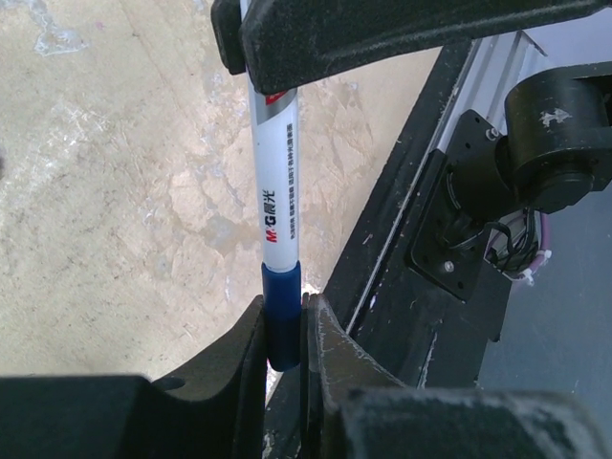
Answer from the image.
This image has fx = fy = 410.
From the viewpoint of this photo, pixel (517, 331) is 364 millimetres away.
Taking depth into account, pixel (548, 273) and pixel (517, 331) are 82 millimetres apart.
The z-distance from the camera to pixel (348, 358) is 92 millimetres.
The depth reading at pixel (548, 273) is 404 millimetres.
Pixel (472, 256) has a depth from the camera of 357 millimetres.
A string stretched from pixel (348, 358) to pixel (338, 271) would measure 224 millimetres.
